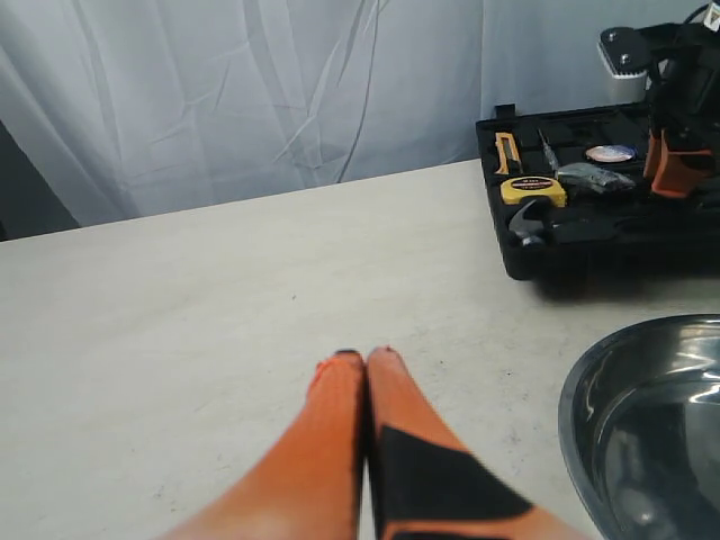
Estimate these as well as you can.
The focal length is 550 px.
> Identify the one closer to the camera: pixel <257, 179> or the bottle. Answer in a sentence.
I can't answer that: there isn't a bottle in the photo.
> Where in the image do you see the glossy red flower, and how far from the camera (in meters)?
I can't tell, because I don't see any glossy red flower.
